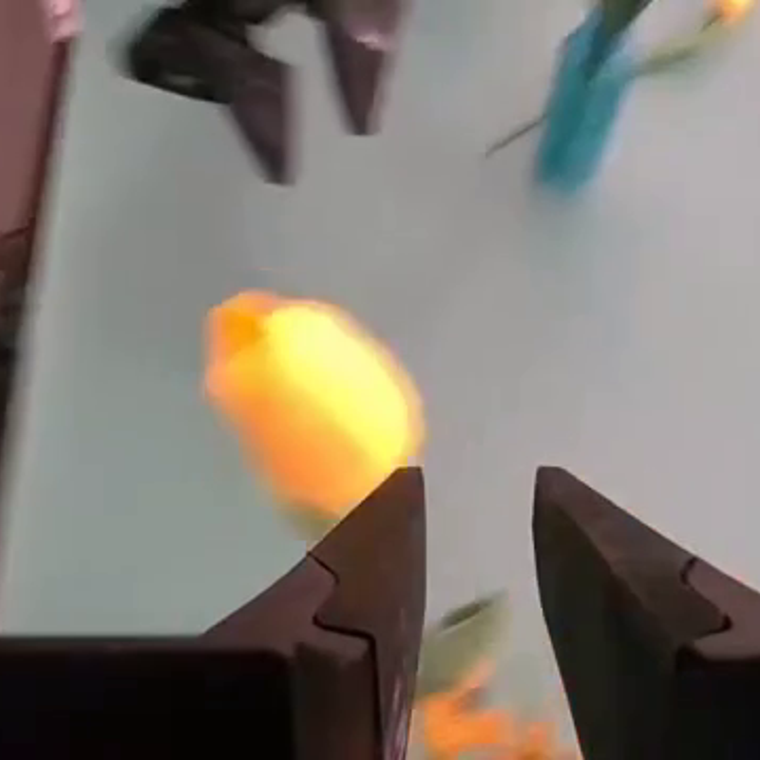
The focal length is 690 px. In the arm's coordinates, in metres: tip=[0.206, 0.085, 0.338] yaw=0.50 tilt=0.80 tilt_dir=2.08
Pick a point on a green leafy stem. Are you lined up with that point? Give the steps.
Green leafy stem: pixel (461, 632)
Where the gripper would land if lowered straight down: (447, 652)
Offset right in the image ≈ 0.009 m
Offset up in the image ≈ 0.012 m
Image right, in the arm's axes = (cos(yaw), sin(yaw)) = (cos(0.50), sin(0.50)) = (0.878, 0.479)
Image up, in the arm's axes = (-sin(yaw), cos(yaw)) = (-0.479, 0.878)
Move = offset right × image right + offset up × image up = 0.009 × (0.878, 0.479) + 0.012 × (-0.479, 0.878) = (0.002, 0.015) m
New position = tip + move = (0.206, 0.085) + (0.002, 0.015) = (0.208, 0.100) m
Distance to move = √(0.002² + 0.015²) = 0.015 m
Lined up (within 0.02 m)? 0.015 < 0.02, so yes
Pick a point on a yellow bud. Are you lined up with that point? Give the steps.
Yellow bud: pixel (313, 402)
Where the gripper would land if lowered straight down: (447, 652)
Offset right in the image ≈ -0.029 m
Offset up in the image ≈ 0.019 m
Image right, in the arm's axes = (cos(yaw), sin(yaw)) = (cos(0.50), sin(0.50)) = (0.878, 0.479)
Image up, in the arm's axes = (-sin(yaw), cos(yaw)) = (-0.479, 0.878)
Move = offset right × image right + offset up × image up = -0.029 × (0.878, 0.479) + 0.019 × (-0.479, 0.878) = (-0.035, 0.003) m
New position = tip + move = (0.206, 0.085) + (-0.035, 0.003) = (0.171, 0.088) m
Distance to move = √((-0.035)² + 0.003²) = 0.035 m
Lined up (within 0.02 m)? 0.035 ≥ 0.02, so no
